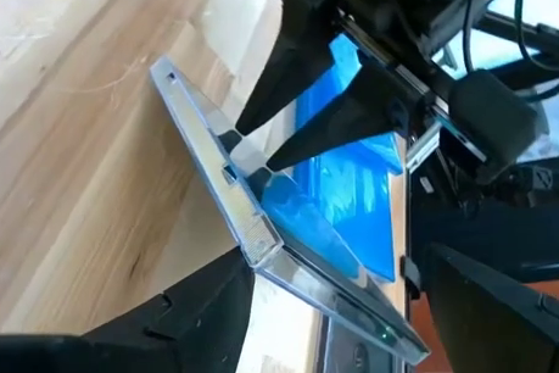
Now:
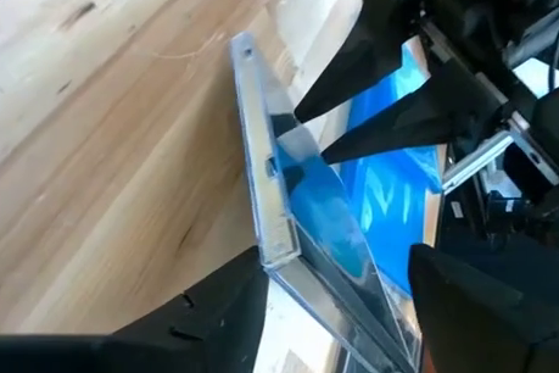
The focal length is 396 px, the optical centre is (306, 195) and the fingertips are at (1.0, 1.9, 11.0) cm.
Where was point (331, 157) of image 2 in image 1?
[278, 165]
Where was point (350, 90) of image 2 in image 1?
[290, 93]
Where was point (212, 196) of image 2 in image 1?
[159, 220]
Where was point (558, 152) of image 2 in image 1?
[474, 134]
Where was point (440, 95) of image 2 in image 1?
[365, 93]
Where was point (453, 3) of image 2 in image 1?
[362, 4]
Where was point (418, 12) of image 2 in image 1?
[337, 13]
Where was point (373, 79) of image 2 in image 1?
[308, 81]
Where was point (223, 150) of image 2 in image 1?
[162, 174]
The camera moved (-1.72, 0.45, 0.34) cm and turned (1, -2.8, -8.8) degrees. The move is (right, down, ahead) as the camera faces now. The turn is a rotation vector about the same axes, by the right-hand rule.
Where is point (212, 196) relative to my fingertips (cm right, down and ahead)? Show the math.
In image 1: (159, 220)
Lens distortion: small
With the camera's turn undone = (159, 220) rotated by (-1, 2.8, 8.8) degrees = (178, 205)
Parallax in x = 178 − 212 = -34 px
Pixels from centre = 178 − 306 = -128 px
Depth = (focal length × move right − pixels from centre × move ahead) / parallax = (396 × (-1.72) − (-128) × 0.34) / (-34) = (-681.12 − (-43.52)) / (-34) = -637.6 / (-34) = 18.8 cm
Right of the camera = (x − centre x) × depth / focal length = (212 − 306) × 18.8 / 396 = -4.5 cm
Down from the camera = (y − centre y) × depth / focal length = (196 − 195) × 18.8 / 396 = 0.0 cm
From the fingertips = (right, down, depth) − fingertips = (-4.5, 0.0, 18.8) − (1.0, 1.9, 11.0) = (-5.5, -1.9, 7.8) cm
If I closed now, would that point be between the fingertips? no
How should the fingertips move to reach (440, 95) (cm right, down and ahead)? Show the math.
In image 1: (365, 93)
Lens distortion: small
With the camera's turn undone = (365, 93) rotated by (-1, 2.8, 8.8) degrees = (399, 111)
Parallax in x = 399 − 440 = -41 px
Pixels from centre = 399 − 306 = 93 px
Depth = (focal length × move right − pixels from centre × move ahead) / parallax = (396 × (-1.72) − 93 × 0.34) / (-41) = (-681.12 − 31.62) / (-41) = -712.74 / (-41) = 17.4 cm
Right of the camera = (x − centre x) × depth / focal length = (440 − 306) × 17.4 / 396 = 5.9 cm
Down from the camera = (y − centre y) × depth / focal length = (95 − 195) × 17.4 / 396 = -4.4 cm
From the fingertips = (right, down, depth) − fingertips = (5.9, -4.4, 17.4) − (1.0, 1.9, 11.0) = (4.9, -6.3, 6.4) cm
If I closed now, would that point be between the fingertips? no
